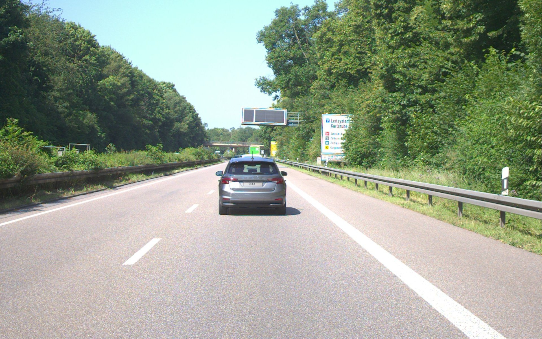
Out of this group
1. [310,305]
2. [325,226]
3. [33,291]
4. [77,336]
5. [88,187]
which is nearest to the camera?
[77,336]

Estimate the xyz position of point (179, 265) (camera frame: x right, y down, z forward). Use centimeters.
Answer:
(-124, 137, 1348)

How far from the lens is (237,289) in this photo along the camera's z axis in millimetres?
11016

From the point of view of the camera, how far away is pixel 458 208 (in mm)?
26888

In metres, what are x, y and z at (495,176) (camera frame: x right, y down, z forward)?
(6.04, 0.27, 25.85)

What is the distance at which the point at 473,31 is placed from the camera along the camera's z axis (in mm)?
40849

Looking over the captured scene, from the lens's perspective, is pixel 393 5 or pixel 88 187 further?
pixel 393 5

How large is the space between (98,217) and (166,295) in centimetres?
1291

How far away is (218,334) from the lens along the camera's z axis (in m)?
8.32

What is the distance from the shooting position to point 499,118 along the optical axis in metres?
30.5

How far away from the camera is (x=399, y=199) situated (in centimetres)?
3316

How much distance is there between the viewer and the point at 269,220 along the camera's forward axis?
22.7m

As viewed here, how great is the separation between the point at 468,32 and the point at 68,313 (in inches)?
1536

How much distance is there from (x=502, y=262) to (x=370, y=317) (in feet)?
17.7

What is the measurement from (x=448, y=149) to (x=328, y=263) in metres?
29.7

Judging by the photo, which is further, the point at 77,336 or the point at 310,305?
the point at 310,305

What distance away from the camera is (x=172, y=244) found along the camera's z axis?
16.5 m

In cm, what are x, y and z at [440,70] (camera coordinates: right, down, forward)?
(771, -426, 4345)

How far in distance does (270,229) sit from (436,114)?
975 inches

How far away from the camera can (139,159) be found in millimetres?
58091

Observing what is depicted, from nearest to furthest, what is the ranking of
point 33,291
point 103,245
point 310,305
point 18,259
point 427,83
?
point 310,305 → point 33,291 → point 18,259 → point 103,245 → point 427,83

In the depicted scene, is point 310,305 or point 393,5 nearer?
point 310,305

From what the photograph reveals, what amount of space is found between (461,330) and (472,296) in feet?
6.98
